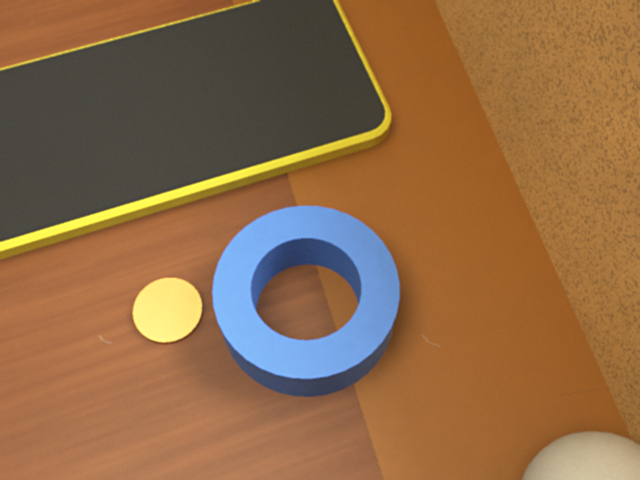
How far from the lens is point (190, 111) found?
0.860 feet

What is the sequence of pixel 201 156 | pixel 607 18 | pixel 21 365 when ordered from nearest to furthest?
pixel 607 18
pixel 21 365
pixel 201 156

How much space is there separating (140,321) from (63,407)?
33 millimetres

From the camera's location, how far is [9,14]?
29.3 centimetres

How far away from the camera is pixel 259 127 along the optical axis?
0.850 feet

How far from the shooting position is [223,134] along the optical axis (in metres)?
0.26

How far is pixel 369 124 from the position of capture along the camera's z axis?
0.851 ft

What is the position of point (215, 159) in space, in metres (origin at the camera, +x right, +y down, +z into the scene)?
(-0.034, -0.027, 0.253)

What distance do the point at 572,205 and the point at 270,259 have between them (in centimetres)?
9.0

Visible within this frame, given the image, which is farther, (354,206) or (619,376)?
(354,206)

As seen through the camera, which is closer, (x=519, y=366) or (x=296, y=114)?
(x=519, y=366)

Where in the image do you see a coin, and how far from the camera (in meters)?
(168, 310), 0.237 meters

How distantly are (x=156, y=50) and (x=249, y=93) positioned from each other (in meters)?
0.04

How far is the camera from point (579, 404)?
8.85 inches

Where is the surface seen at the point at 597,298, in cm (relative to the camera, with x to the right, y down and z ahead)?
(7.9, 1.7, 22.0)

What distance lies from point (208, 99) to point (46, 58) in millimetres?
61

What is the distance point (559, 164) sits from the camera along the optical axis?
0.732ft

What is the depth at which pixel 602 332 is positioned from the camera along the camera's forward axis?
222 millimetres
